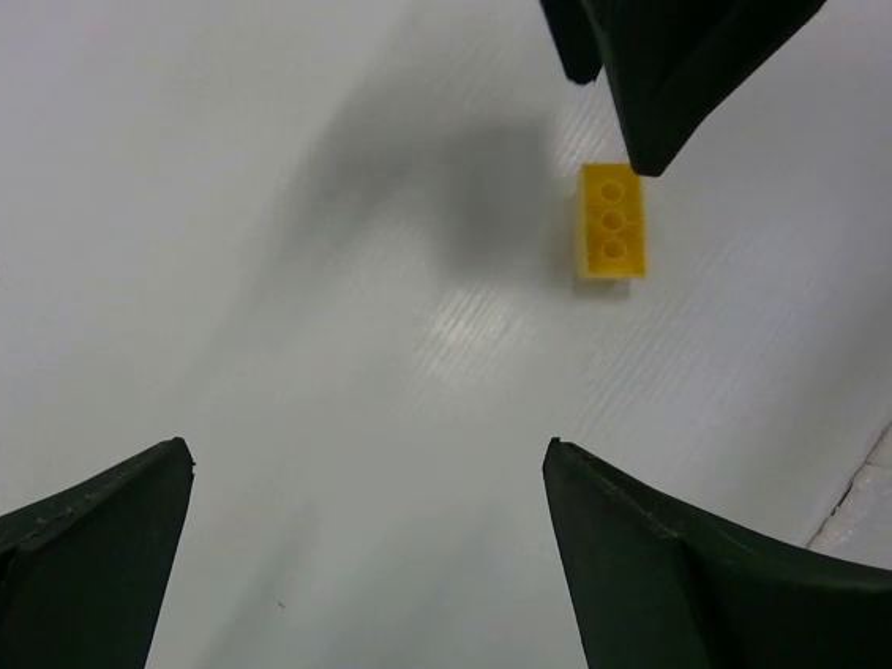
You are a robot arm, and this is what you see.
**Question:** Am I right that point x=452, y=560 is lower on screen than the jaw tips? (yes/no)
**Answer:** Yes.

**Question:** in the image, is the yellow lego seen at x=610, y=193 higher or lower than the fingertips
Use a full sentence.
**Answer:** The yellow lego seen at x=610, y=193 is higher in the image.

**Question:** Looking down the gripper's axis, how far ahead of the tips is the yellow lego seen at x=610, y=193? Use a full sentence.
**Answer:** The yellow lego seen at x=610, y=193 lies ahead of the gripper tips, along the gripper axis, by 20.0 centimeters.

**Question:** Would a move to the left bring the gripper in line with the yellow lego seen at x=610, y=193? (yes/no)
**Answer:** No.

